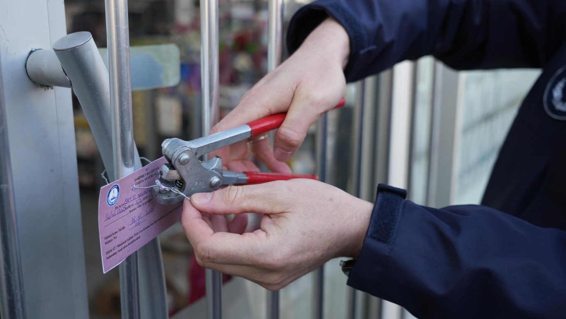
measured distance the pink paper tag at (x=132, y=215) to the sealing pliers at (x=212, y=171): 3.4 inches
the surface at (x=304, y=68) or the jacket cuff at (x=378, y=238) in front: the jacket cuff at (x=378, y=238)
the surface at (x=174, y=161) vs the surface at (x=254, y=114) nearer: the surface at (x=174, y=161)
distance from the jacket cuff at (x=378, y=238) to the surface at (x=304, y=68): 7.9 inches
the sealing pliers z distance from camera: 24.9 inches
sensor-to-pink paper tag distance: 23.2 inches
